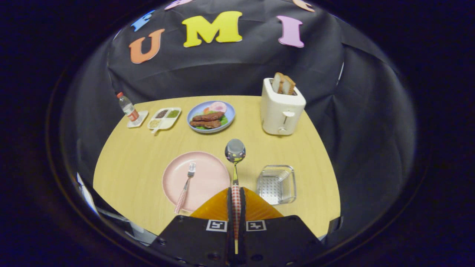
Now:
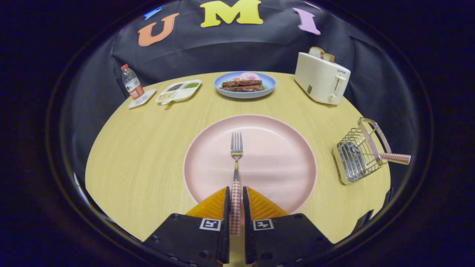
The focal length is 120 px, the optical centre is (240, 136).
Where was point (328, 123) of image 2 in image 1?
[269, 155]
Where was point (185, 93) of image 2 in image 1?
[167, 123]
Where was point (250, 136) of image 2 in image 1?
[199, 165]
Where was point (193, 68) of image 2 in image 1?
[179, 89]
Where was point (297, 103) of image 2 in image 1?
[247, 135]
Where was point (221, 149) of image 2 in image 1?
[182, 172]
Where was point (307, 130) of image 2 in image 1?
[243, 162]
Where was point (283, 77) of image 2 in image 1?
[251, 103]
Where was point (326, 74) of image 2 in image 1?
[274, 111]
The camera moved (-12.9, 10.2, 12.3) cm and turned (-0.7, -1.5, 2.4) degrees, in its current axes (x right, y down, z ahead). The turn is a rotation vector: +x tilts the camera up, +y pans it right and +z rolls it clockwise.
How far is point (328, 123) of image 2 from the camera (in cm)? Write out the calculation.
Same point in image 1: (269, 155)
Lens distortion: too large to triangulate
Depth ≈ 25.2 cm
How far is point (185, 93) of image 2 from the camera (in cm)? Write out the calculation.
Same point in image 1: (167, 123)
Lens distortion: too large to triangulate
Depth ≈ 33.5 cm
